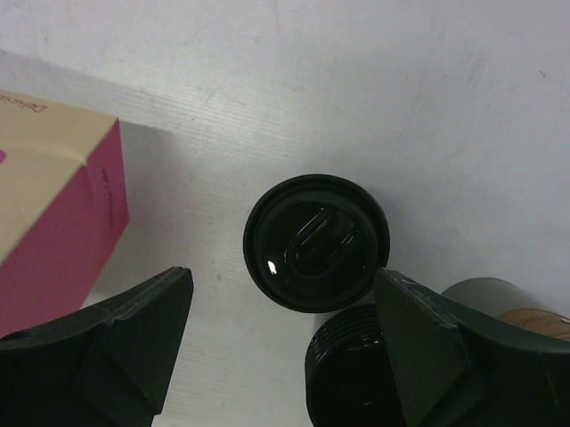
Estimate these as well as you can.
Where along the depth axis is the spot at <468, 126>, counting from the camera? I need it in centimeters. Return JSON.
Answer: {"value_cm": 29.2}
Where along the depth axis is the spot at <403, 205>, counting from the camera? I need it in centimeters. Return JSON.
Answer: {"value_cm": 30.6}
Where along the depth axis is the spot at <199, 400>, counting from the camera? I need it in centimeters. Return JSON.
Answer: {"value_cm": 34.8}
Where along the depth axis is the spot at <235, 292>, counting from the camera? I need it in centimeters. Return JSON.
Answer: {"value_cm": 32.5}
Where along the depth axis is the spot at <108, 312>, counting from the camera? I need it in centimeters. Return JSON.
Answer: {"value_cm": 8.7}
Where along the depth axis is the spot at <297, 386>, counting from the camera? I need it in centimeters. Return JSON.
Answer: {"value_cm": 34.1}
